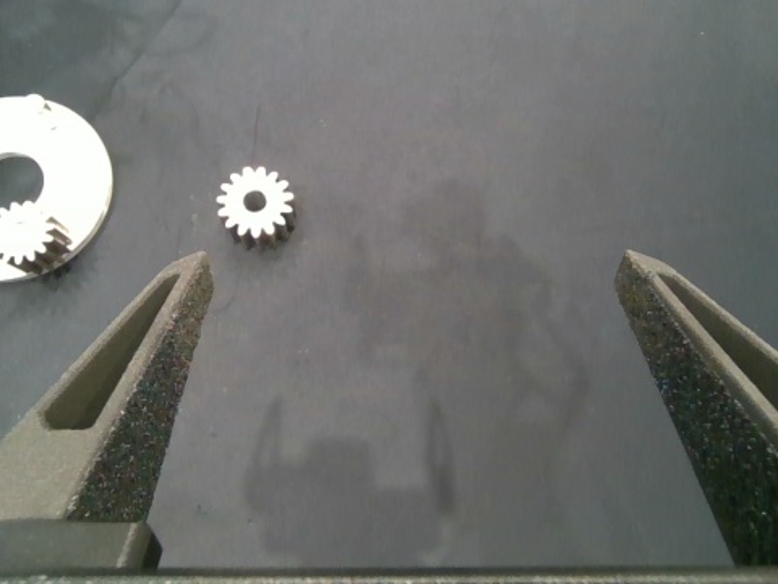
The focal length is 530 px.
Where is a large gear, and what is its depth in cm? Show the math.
Position in the image: (255, 211)
Edge pixels: (253, 168), (258, 245)
Span in the image = √((258 - 253)² + (245 - 168)²) = 77 px
True span ≈ 5.2 cm
Depth = focal length × true span / span in the image = 530 × 5.2 / 77 = 35.8 cm
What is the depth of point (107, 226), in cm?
37.0
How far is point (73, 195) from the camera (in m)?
0.365
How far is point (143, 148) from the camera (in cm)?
38.6
